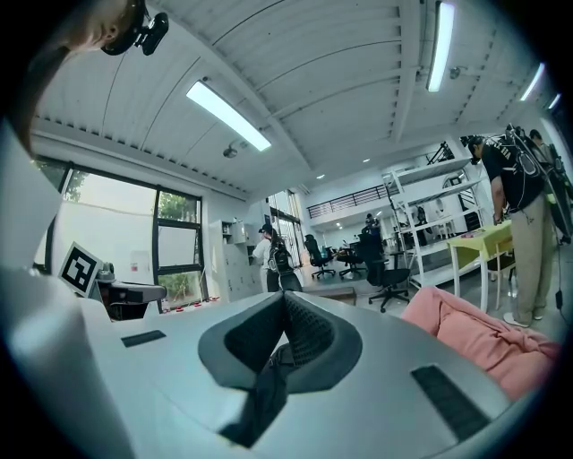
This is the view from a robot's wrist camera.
depth to the point at (368, 246)	6.5 ft
the point at (281, 172) distance to camera	9.9 ft
depth at the point at (335, 166)	8.8 ft
the point at (363, 157) camera depth	7.9 ft
camera depth of the point at (240, 145)	6.6 ft
the point at (365, 140) camera depth	7.2 ft
measured depth of the point at (173, 287)	6.3 ft
